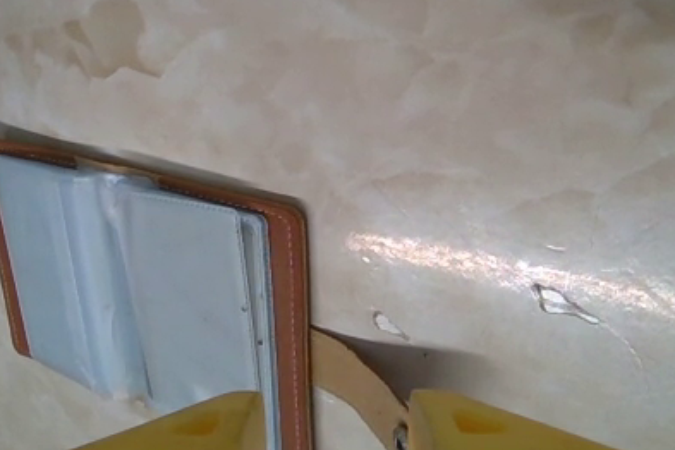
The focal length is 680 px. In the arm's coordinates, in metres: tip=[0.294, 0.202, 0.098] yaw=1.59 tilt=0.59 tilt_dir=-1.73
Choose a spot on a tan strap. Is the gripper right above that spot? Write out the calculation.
Tan strap: at (339, 373)
Going straight down, the gripper lands at: (534, 207)
Gap right in the image ≈ -0.055 m
Gap up in the image ≈ -0.069 m
Image right, in the arm's axes = (cos(yaw), sin(yaw)) = (cos(1.59), sin(1.59)) = (-0.019, 1.000)
Image up, in the arm's axes = (-sin(yaw), cos(yaw)) = (-1.000, -0.019)
Move = gap right × image right + gap up × image up = -0.055 × (-0.019, 1.000) + (-0.069) × (-1.000, -0.019) = (0.070, -0.054) m
Goal = tip + move = (0.294, 0.202) + (0.070, -0.054) = (0.364, 0.148) m
Length of the move = √(0.070² + (-0.054)²) = 0.088 m
Lined up (within 0.02 m)? 0.088 ≥ 0.02, so no
